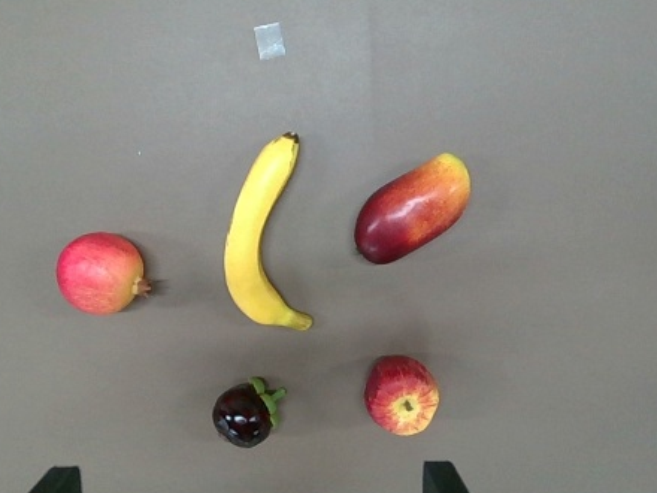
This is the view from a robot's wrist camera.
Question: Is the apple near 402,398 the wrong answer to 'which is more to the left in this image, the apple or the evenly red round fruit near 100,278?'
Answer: yes

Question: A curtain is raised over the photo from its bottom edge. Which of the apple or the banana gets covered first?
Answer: the apple

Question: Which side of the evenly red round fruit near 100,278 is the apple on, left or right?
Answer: right

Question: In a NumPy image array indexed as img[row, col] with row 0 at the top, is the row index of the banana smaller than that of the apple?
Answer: yes

